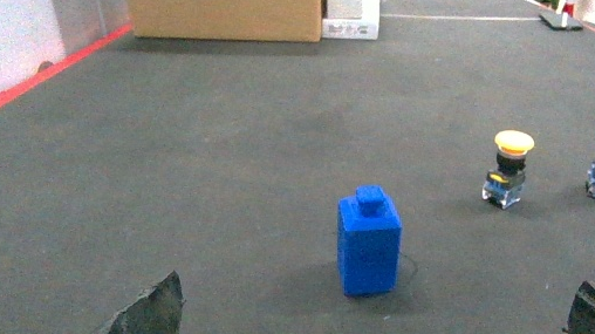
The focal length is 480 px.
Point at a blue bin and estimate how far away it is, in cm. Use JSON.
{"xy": [369, 226], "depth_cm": 37.4}
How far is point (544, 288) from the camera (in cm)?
41.7
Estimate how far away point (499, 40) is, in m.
1.21
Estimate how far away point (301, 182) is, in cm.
57.2
